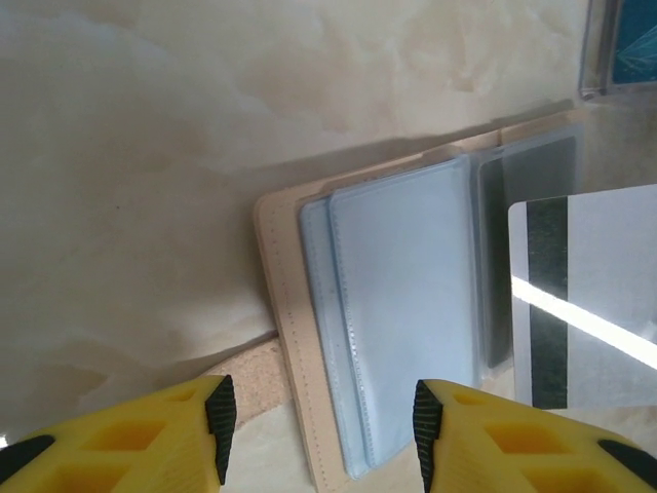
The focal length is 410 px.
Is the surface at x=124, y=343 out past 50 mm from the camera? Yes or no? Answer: yes
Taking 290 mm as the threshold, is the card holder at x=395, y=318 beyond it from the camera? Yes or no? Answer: no
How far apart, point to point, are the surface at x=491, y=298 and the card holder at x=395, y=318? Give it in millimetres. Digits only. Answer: 48
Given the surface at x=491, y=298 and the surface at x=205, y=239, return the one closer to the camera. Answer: surface at x=205, y=239
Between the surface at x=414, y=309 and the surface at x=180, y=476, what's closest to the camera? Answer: surface at x=180, y=476
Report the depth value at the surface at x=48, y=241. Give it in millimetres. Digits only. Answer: 83
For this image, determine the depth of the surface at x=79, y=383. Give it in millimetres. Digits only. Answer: 91
